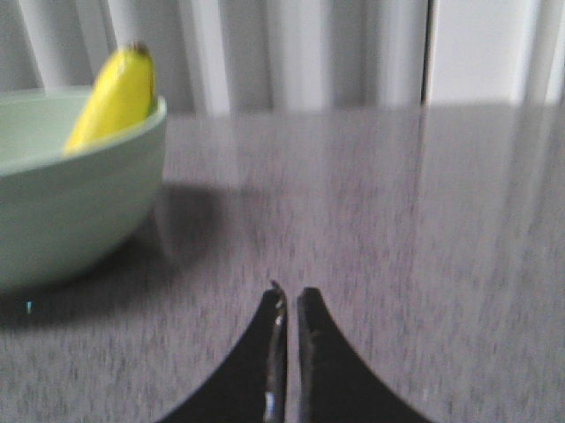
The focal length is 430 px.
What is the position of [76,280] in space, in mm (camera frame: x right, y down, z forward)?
(-132, 49, 274)

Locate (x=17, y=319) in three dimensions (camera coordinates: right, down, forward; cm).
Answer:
(-15.0, 6.5, 24.3)

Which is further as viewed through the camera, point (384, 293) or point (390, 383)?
point (384, 293)

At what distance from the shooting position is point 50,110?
34.6 centimetres

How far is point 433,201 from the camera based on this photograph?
0.349 metres

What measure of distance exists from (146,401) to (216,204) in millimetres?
194

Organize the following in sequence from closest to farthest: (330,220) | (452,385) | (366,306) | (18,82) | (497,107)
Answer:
(452,385)
(366,306)
(330,220)
(497,107)
(18,82)

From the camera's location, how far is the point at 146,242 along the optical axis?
313 mm

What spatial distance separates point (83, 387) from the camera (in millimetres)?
199

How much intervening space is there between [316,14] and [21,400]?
1.806 feet

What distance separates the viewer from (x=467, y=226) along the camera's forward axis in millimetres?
310

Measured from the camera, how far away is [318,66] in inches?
24.61

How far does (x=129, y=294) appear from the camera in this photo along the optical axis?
0.848ft

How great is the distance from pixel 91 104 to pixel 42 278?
0.120 m

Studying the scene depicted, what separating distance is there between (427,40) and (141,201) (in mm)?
500

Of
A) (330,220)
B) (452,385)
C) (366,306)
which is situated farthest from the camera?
(330,220)

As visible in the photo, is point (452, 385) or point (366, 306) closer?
point (452, 385)

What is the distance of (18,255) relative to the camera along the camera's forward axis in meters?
0.212

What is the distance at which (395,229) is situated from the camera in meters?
0.312

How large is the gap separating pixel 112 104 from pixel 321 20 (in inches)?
15.40

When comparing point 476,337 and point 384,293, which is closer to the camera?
point 476,337

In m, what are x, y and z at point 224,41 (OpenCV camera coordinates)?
(-0.086, -0.226, 0.611)
